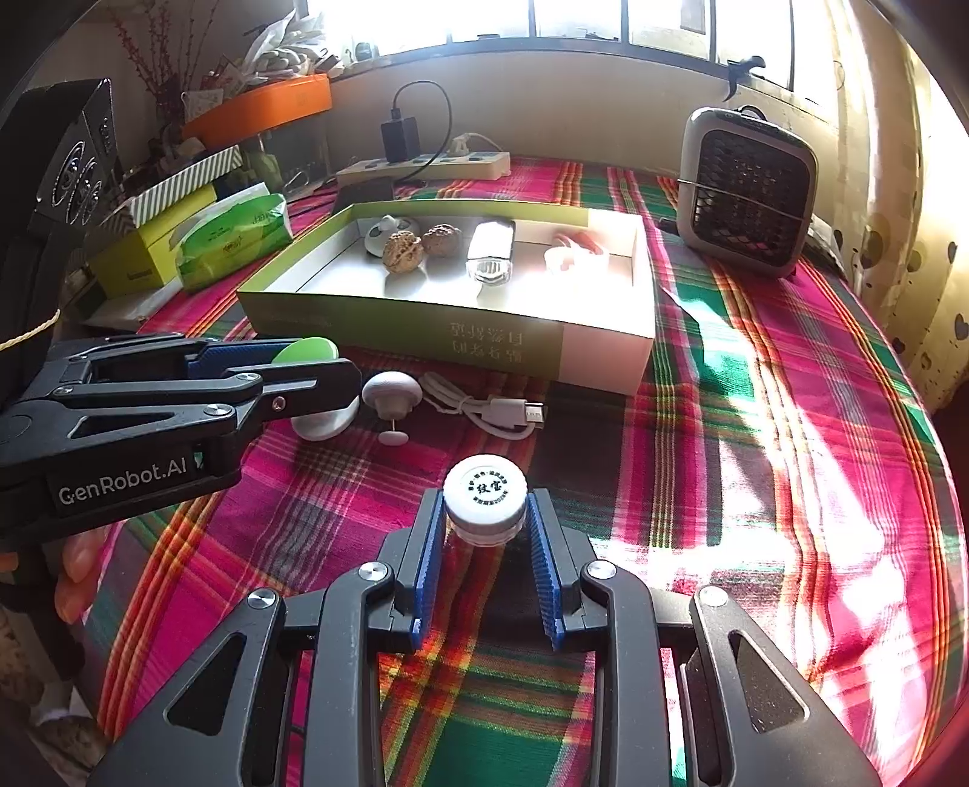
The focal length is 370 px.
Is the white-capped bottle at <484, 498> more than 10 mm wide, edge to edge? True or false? True
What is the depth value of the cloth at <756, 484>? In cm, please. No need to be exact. The camera is 13 cm from the cloth at <756, 484>.
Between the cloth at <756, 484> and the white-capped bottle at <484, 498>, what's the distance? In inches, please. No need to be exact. About 5 in.
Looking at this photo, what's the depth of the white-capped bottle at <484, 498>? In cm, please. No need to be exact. Somewhere near 11 cm.
